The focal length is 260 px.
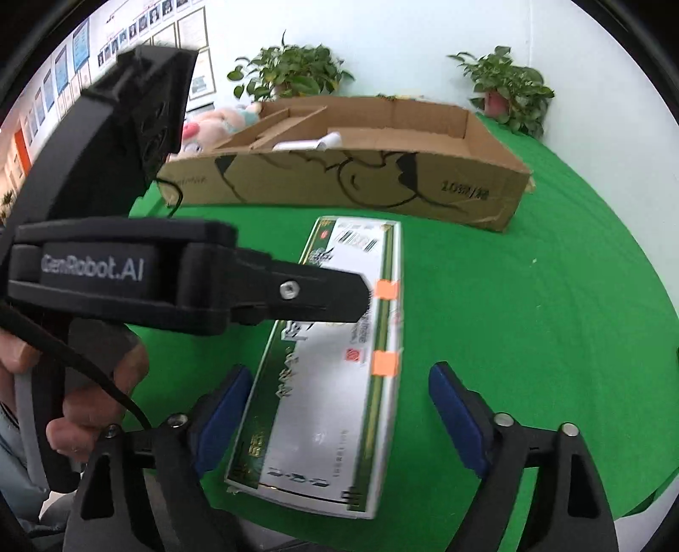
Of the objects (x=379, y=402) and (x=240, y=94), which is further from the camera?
(x=240, y=94)

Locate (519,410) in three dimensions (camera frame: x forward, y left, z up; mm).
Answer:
(122, -112, -72)

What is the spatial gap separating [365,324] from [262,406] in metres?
0.061

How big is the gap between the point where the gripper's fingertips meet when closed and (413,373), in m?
0.047

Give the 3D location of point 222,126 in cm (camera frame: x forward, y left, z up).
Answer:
(26.8, 15.6, 22.4)

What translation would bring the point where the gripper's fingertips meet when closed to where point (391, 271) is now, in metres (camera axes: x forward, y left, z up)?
(0.019, -0.029, 0.050)

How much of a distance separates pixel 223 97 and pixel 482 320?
1.703m

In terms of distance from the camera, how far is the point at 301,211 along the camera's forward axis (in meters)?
0.261

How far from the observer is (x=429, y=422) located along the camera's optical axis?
126mm

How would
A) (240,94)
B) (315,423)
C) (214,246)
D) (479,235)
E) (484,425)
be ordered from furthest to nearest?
(240,94), (479,235), (315,423), (484,425), (214,246)

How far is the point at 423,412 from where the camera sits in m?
0.130

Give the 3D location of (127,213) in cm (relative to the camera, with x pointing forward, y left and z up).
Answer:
(10.4, 11.7, 4.5)

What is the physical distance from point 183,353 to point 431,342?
170mm

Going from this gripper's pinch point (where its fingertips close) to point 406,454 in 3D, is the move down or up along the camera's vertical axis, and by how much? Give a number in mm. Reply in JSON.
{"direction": "down", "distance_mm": 47}

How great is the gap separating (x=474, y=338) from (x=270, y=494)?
151 mm

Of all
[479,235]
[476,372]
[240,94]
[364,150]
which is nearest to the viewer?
[476,372]

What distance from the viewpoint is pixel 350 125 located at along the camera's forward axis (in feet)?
1.560

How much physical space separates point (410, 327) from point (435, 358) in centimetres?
2.7

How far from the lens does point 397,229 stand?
0.174 m

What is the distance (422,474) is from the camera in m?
0.107

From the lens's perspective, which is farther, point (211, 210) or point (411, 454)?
point (211, 210)

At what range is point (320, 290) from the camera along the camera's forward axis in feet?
0.276

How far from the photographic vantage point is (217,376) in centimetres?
14.7

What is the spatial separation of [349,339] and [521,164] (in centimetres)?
24.2

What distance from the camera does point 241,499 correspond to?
9.9cm

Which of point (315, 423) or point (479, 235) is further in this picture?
point (479, 235)

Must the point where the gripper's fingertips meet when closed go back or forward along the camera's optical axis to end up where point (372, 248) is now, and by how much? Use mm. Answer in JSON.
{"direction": "forward", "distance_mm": 32}
